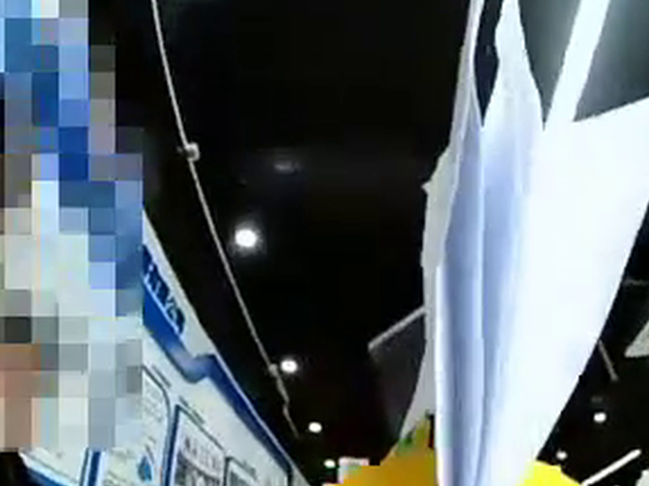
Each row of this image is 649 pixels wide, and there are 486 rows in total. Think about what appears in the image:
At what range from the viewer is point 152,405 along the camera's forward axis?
242.4 cm

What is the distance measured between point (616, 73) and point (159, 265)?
269.4 cm

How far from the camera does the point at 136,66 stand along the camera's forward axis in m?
2.196

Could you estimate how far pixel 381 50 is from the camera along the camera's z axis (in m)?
2.070

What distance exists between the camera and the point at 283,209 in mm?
2896

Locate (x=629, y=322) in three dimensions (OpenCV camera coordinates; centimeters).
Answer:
(226.5, 62.4, 303.1)

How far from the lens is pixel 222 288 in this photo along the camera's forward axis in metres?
3.342

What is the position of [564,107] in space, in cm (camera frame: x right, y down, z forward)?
(92.5, -54.9, 166.1)

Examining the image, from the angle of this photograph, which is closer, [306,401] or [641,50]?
[641,50]

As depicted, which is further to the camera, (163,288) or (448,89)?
(163,288)

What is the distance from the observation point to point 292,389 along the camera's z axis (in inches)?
178.19

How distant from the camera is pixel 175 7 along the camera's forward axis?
6.601 ft

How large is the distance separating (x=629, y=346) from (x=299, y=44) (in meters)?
3.105

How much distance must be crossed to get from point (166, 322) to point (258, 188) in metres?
0.967

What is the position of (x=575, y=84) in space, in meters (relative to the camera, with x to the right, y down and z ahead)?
(0.936, -0.623, 1.578)

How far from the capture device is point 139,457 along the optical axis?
2.163 metres

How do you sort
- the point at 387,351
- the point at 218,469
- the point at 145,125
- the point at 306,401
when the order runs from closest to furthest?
the point at 387,351 < the point at 145,125 < the point at 218,469 < the point at 306,401

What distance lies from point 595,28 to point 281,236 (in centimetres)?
220.1

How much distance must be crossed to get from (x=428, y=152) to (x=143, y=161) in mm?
1619

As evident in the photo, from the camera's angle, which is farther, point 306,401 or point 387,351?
point 306,401

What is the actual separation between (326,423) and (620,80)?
14.620 ft

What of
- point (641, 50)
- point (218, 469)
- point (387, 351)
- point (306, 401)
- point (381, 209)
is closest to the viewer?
point (387, 351)

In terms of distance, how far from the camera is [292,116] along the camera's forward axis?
7.913 feet
